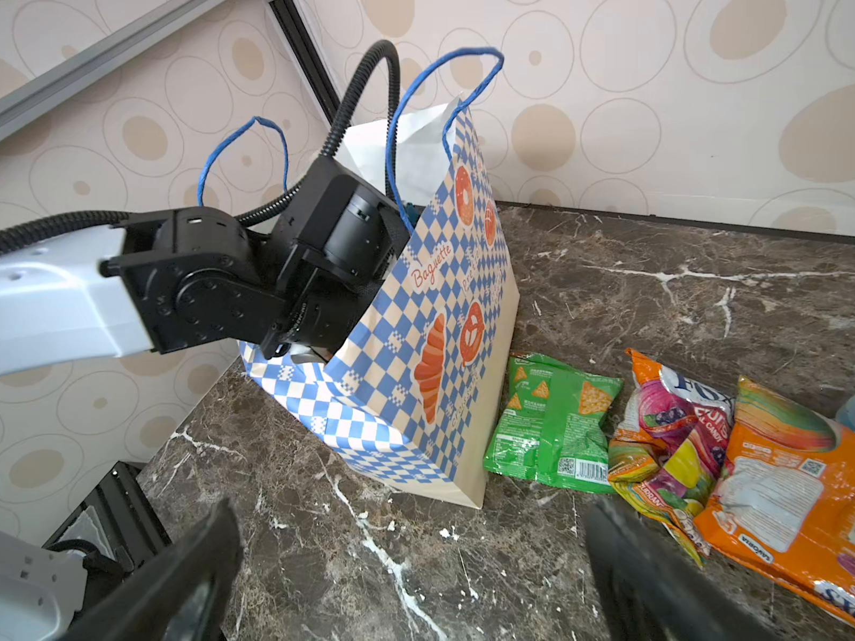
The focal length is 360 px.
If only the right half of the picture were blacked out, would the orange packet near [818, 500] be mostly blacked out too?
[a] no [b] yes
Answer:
[b] yes
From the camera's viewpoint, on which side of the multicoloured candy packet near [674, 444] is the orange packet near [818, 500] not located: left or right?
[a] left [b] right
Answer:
[a] left
